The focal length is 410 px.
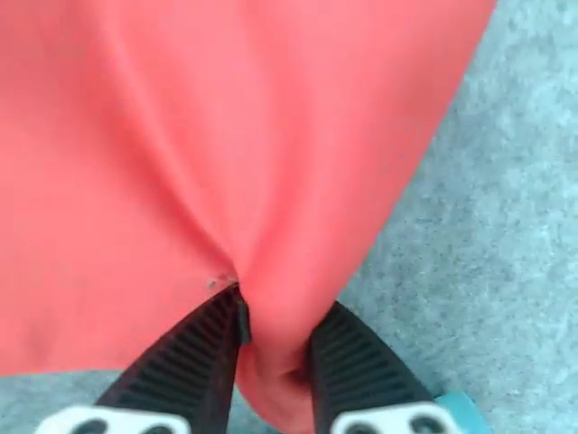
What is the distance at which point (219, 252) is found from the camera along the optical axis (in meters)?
0.138

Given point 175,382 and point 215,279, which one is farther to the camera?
point 215,279

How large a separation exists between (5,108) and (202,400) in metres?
0.097

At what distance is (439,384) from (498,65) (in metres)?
0.144

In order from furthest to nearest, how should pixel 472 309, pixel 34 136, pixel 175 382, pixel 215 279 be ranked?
pixel 472 309 > pixel 215 279 > pixel 34 136 > pixel 175 382

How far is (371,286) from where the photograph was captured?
16.6 cm

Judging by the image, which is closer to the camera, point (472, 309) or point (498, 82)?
point (498, 82)

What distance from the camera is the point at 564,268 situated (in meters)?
0.193

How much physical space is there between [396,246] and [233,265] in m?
0.066

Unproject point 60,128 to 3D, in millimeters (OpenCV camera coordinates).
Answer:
(-69, -26, 119)

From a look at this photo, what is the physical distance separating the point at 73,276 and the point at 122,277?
0.046 feet

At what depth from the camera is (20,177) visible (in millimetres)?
119

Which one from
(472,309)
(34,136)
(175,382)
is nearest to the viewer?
(175,382)

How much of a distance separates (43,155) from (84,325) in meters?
0.054

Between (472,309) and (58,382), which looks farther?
(472,309)

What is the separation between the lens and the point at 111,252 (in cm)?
12.9

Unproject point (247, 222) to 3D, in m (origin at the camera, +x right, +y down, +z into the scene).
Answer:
(-0.017, 0.002, 0.138)

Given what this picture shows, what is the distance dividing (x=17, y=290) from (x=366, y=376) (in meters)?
0.106

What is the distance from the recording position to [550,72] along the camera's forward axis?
155mm

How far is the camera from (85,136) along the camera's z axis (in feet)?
0.400

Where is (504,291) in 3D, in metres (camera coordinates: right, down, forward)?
(0.095, 0.034, 0.188)

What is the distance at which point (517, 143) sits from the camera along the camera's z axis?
162mm

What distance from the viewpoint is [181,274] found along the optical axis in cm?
13.5
